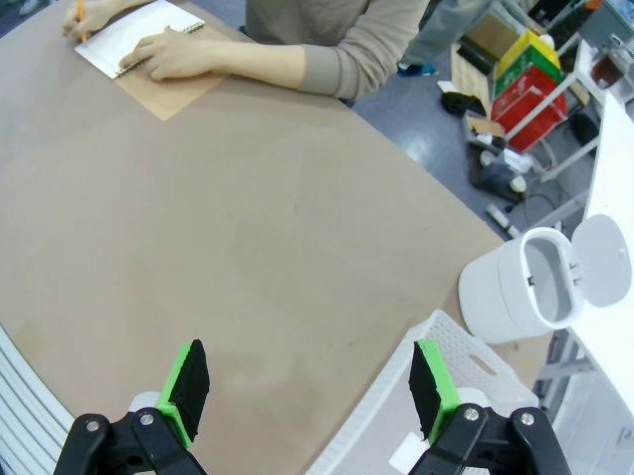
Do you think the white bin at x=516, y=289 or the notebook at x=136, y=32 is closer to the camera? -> The white bin
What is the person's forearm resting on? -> The brown table.
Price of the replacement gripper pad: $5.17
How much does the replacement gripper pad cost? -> $5.17
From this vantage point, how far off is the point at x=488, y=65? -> 87.1 inches
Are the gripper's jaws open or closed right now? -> They are open.
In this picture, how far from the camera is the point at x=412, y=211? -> 21.0 inches
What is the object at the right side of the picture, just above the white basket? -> It is a white container with its lid flipped open.
